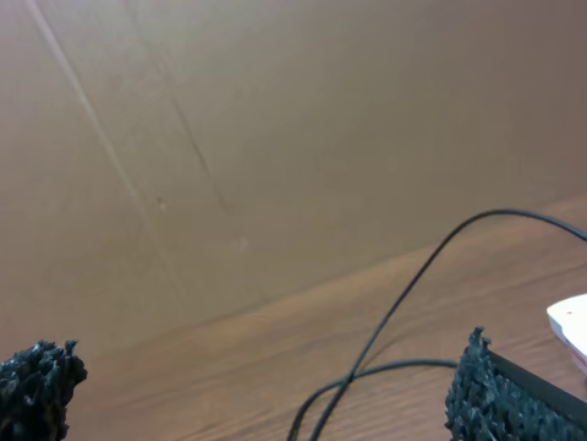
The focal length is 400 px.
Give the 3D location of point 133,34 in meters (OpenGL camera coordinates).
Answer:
(-0.238, 0.277, -0.573)

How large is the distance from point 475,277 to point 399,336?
0.128 meters

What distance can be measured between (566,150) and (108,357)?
848 mm

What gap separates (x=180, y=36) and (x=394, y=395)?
0.541 m

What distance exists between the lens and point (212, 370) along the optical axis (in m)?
0.550

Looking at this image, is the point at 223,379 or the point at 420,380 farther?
the point at 223,379

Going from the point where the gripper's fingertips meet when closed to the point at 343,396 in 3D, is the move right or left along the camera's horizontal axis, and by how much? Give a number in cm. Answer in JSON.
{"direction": "right", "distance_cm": 5.6}

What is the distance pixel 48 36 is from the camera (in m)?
0.581

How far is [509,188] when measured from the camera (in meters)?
0.605

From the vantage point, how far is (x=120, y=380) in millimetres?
637

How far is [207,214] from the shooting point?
0.651m

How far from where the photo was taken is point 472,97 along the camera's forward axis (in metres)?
0.570

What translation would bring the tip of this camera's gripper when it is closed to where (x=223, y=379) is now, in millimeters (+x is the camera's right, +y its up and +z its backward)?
(-87, -175, -425)

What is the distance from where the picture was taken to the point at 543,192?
604mm

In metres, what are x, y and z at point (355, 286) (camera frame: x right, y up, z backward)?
(0.092, -0.099, -0.608)

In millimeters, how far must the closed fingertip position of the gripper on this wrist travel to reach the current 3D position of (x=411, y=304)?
443

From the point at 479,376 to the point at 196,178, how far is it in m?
0.589

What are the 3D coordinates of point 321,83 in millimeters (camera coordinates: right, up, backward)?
(39, 198, -578)

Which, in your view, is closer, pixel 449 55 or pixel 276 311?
pixel 449 55

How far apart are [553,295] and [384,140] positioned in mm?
293

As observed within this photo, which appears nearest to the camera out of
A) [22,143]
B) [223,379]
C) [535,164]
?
[223,379]

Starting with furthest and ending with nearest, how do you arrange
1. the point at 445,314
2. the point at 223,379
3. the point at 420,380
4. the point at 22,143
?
1. the point at 22,143
2. the point at 223,379
3. the point at 445,314
4. the point at 420,380

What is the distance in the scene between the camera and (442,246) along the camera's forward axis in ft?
1.996

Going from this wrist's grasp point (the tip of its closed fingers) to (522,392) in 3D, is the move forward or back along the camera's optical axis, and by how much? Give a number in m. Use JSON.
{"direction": "back", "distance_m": 0.020}

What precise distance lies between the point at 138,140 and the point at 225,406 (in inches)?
16.43

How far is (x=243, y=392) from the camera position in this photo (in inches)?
18.75
